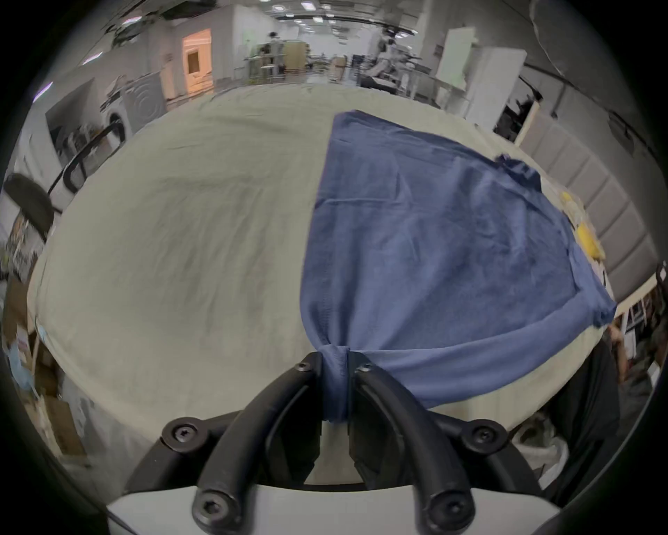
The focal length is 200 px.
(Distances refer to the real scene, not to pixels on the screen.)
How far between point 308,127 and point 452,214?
0.26 m

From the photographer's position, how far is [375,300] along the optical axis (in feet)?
0.50

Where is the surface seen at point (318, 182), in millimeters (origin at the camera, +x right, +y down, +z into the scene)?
(-16, -90, 196)

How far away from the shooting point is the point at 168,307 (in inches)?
4.52

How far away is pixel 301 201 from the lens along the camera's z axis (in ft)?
0.58

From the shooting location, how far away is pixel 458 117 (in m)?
0.64

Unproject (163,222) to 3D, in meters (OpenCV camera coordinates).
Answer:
(-0.177, -0.048, 0.152)

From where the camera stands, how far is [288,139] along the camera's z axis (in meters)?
0.24

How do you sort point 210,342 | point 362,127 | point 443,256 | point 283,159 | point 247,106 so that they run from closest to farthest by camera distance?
1. point 210,342
2. point 443,256
3. point 283,159
4. point 362,127
5. point 247,106

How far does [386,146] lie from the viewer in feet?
0.83

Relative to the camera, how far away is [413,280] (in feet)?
0.54

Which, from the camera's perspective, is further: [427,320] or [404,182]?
[404,182]

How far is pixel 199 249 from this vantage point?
0.462 feet

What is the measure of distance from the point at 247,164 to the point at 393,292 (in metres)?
0.21

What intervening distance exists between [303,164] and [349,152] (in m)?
0.07

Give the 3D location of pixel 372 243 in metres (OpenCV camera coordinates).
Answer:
(0.035, -0.023, 0.180)

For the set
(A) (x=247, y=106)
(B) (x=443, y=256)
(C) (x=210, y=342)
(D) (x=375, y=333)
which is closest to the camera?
(C) (x=210, y=342)

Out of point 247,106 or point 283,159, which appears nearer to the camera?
point 283,159

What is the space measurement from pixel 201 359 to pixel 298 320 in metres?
0.07

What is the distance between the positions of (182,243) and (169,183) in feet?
0.42

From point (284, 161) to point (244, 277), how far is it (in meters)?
0.15

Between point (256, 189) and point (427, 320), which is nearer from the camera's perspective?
point (427, 320)

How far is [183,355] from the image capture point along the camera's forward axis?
101 mm
